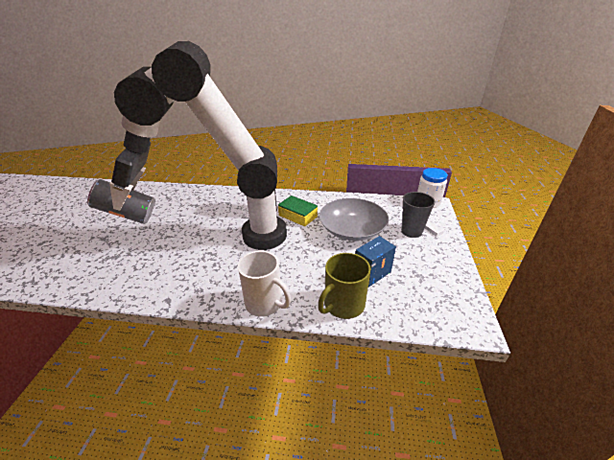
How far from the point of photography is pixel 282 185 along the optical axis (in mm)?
2668

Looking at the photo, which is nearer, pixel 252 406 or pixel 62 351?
pixel 252 406

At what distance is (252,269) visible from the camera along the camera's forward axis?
662mm

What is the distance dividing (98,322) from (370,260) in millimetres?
1525

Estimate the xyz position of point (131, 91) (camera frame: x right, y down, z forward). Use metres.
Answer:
(-0.305, -0.242, 0.582)

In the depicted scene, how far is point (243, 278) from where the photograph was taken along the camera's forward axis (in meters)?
0.60

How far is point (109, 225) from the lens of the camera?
0.90m

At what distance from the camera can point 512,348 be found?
3.672ft

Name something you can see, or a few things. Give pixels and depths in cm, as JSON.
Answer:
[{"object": "mug", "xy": [345, 293], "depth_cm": 59.7}, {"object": "sponge", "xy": [297, 210], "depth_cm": 87.4}, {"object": "cup", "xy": [415, 215], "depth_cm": 78.7}, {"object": "jar", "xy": [434, 184], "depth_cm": 89.5}]

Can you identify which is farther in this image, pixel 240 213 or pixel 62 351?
pixel 62 351

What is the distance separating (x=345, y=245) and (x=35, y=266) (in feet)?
2.37

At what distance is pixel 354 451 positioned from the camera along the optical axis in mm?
1154

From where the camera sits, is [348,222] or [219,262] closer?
[219,262]

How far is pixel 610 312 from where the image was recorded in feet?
2.38

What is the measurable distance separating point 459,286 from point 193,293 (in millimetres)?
557

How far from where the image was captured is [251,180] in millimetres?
699

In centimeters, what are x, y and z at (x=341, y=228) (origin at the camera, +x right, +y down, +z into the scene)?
(8.8, -0.4, 86.6)

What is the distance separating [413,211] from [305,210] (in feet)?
0.88
